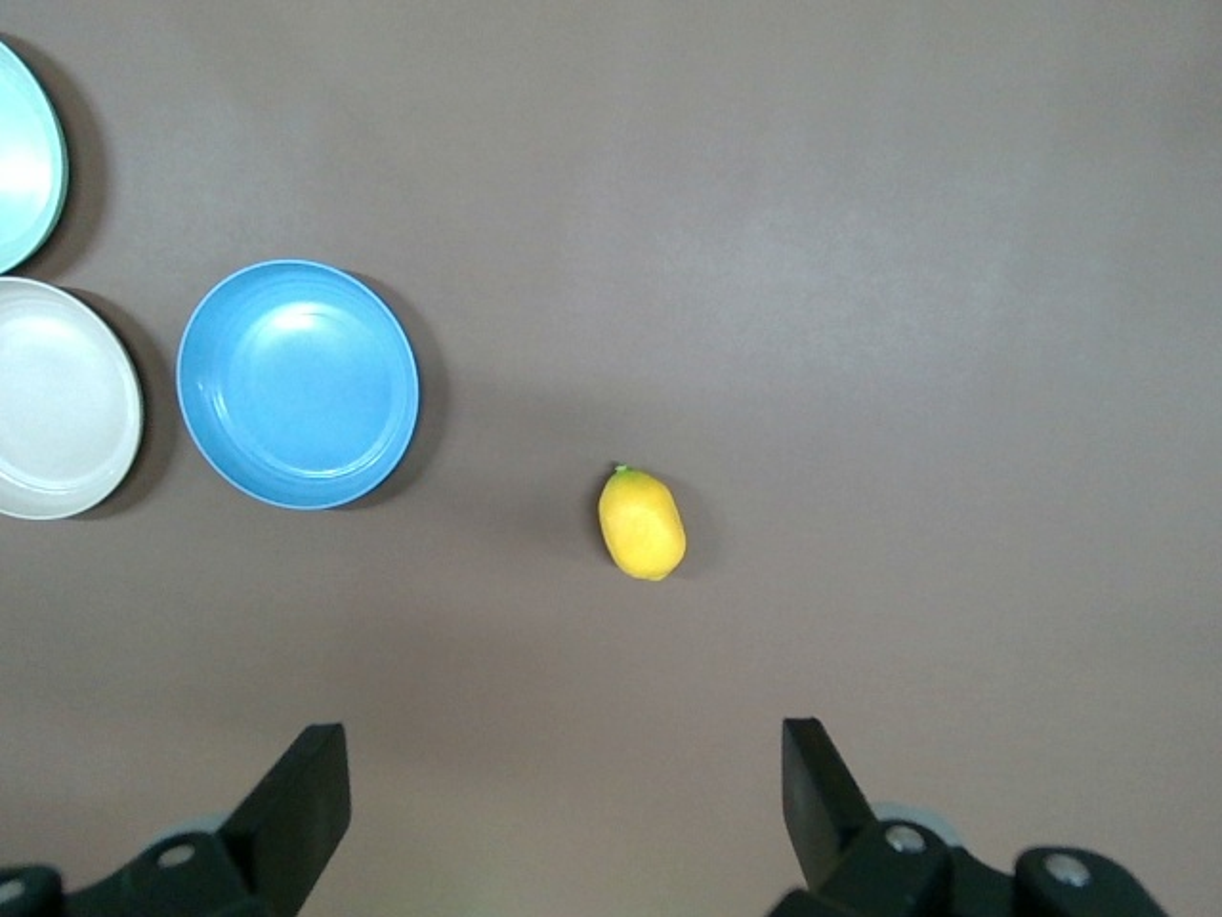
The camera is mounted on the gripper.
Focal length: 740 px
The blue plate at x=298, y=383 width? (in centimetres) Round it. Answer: around 20 cm
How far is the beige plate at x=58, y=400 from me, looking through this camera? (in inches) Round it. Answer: around 24 in
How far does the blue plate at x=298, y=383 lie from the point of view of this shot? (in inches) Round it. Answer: around 24 in
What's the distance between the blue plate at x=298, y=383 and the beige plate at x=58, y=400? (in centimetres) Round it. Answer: around 21 cm
